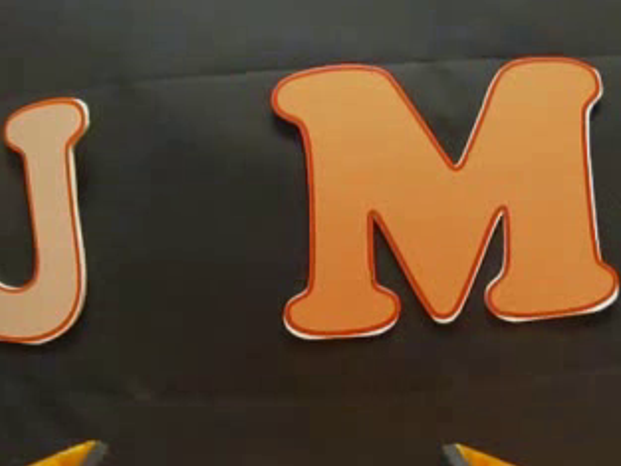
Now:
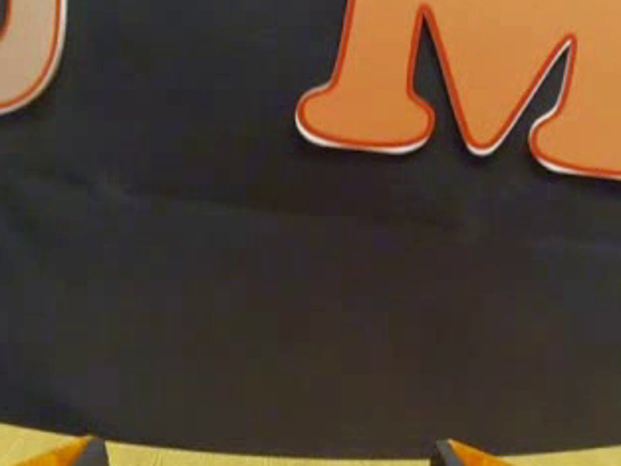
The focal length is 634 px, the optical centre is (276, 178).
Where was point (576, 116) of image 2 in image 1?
[522, 273]
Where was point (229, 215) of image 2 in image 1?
[246, 403]
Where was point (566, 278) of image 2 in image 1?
[549, 407]
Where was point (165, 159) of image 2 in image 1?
[185, 364]
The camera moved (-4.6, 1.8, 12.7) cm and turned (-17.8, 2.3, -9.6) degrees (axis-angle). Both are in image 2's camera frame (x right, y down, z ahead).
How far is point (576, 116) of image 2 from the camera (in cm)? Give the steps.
Same point in image 1: (522, 273)
Lens distortion: too large to triangulate
Depth ~ 55.9 cm
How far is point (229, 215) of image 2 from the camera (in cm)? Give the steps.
Same point in image 1: (246, 403)
Lens distortion: too large to triangulate
Depth ~ 60.6 cm
